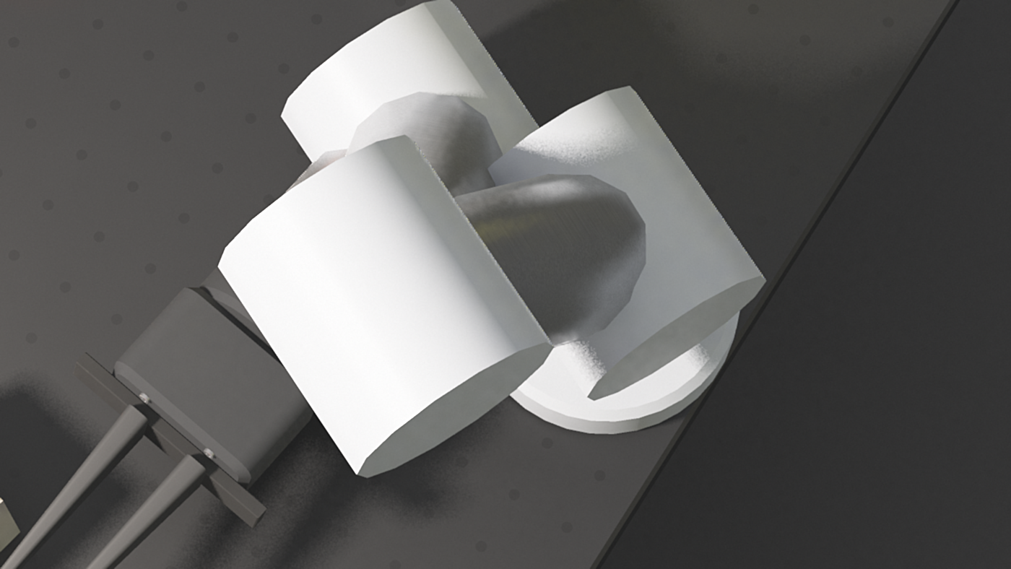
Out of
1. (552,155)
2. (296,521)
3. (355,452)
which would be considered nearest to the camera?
(355,452)

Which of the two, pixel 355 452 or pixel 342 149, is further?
pixel 342 149

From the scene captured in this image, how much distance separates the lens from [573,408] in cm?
190.0

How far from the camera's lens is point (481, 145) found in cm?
182.3

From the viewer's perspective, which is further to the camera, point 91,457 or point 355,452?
point 91,457

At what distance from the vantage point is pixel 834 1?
1976 millimetres

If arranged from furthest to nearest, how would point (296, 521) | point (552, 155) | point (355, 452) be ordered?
point (296, 521)
point (552, 155)
point (355, 452)

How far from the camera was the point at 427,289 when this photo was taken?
164.5 centimetres

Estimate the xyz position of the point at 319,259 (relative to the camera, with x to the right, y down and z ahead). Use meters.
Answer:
(-0.067, -0.009, 1.649)

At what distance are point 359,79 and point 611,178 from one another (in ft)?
0.407

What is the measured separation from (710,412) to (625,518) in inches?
29.74

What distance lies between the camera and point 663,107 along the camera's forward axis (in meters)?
1.965

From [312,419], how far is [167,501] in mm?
126

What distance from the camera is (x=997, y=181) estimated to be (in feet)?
8.892

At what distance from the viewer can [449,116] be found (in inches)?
71.95

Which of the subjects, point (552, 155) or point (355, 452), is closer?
point (355, 452)

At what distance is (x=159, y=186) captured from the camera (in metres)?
1.955

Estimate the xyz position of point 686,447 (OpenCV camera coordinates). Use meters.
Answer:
(0.105, 0.095, 2.673)

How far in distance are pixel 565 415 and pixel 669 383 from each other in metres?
0.045

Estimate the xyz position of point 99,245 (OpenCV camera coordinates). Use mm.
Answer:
(-173, -17, 1949)

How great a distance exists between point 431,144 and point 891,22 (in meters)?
0.278

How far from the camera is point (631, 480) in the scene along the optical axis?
192.8 cm

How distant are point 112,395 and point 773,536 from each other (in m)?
0.887
